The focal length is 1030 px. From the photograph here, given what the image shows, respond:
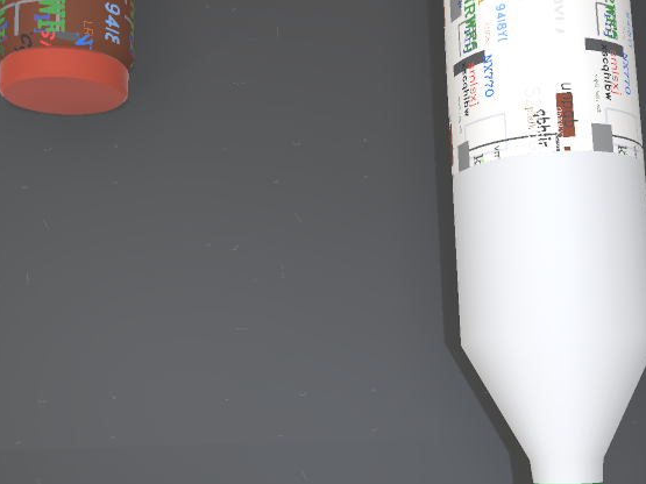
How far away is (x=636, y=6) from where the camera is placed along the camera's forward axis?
0.55m

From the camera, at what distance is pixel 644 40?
1.779 ft

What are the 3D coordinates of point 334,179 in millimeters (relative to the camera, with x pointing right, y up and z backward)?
(6, 32, -526)

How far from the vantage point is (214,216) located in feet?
1.71

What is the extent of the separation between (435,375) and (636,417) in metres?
0.10

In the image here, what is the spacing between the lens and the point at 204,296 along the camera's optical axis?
1.687ft

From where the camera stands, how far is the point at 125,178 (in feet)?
1.72

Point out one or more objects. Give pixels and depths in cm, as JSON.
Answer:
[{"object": "jar", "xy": [64, 34], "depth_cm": 47.0}, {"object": "bottle", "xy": [549, 210], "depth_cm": 43.6}]

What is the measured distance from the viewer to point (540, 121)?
17.44 inches

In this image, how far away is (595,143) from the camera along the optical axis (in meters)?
0.44

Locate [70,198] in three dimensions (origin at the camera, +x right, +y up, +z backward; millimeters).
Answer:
(-128, 22, -522)

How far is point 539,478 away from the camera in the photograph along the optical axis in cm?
45.1
